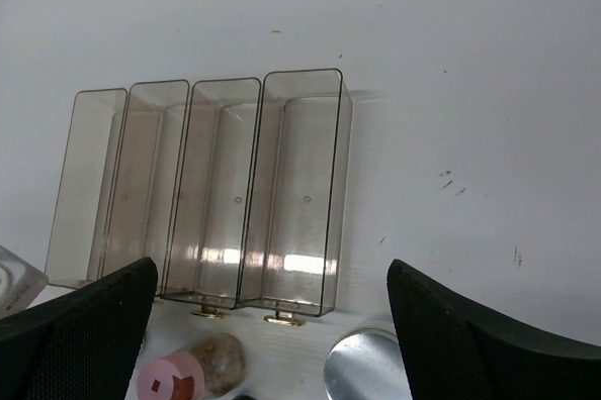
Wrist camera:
Horizontally, the grey lid at (x=365, y=380) is offset from the gripper to the right.
From the end effector fingertips to the pink-lidded jar it is 25.0cm.
The left/right displacement of the pink lid at (x=172, y=380) relative to the tool tip is 8.7cm to the left.
The approach-axis offset between the TCP and the pink lid at (x=172, y=380) is 2.2cm.
